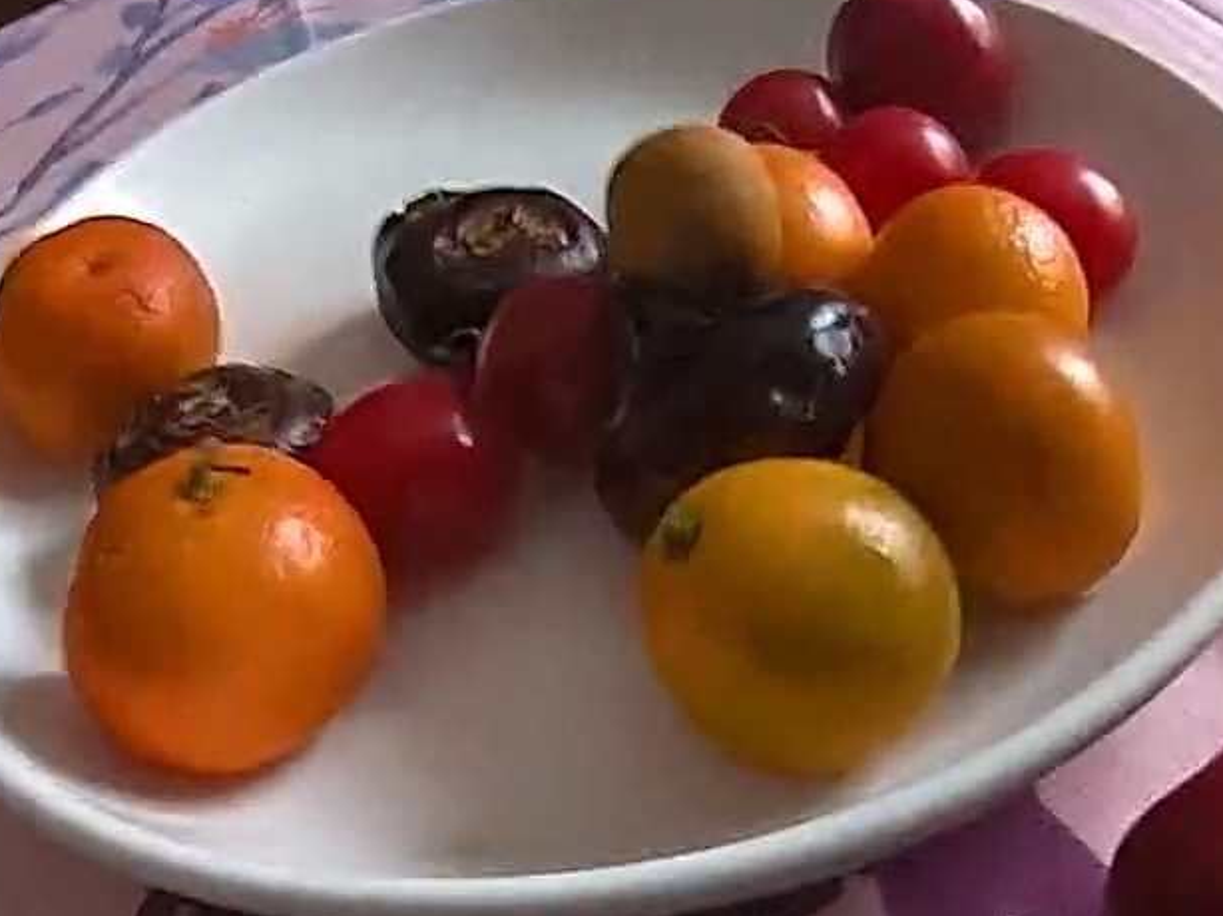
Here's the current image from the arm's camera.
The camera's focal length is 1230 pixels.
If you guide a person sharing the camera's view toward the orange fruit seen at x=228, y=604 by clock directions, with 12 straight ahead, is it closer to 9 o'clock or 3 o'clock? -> 9 o'clock
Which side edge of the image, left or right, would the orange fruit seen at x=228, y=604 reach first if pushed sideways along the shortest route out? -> left
